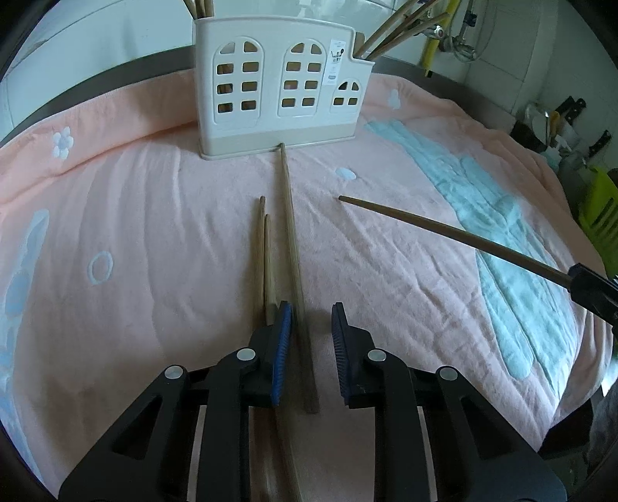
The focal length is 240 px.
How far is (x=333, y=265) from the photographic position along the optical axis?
0.15 m

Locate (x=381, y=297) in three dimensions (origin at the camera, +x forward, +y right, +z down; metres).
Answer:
(0.141, 0.043, 0.030)

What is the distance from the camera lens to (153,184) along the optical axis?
0.18 m

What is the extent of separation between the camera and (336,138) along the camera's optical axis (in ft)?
0.87

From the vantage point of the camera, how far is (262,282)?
134mm

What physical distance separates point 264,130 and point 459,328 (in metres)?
0.24

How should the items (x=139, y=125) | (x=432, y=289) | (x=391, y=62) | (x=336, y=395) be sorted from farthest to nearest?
(x=391, y=62), (x=139, y=125), (x=432, y=289), (x=336, y=395)

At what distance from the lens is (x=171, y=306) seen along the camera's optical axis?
117mm

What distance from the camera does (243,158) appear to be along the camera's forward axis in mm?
216

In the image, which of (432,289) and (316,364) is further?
(432,289)

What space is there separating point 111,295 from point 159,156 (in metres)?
0.17

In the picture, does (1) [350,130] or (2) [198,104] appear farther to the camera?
(1) [350,130]

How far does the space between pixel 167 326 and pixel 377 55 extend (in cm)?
31.3

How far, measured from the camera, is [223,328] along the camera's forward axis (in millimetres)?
115

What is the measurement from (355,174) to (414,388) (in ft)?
0.66

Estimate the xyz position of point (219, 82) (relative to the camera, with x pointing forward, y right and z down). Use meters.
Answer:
(0.156, -0.079, -0.144)

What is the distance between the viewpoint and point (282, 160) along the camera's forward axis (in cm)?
21.4

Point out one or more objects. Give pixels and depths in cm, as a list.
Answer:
- pink towel (155, 239): 14.2 cm
- utensil holder (278, 83): 17.9 cm
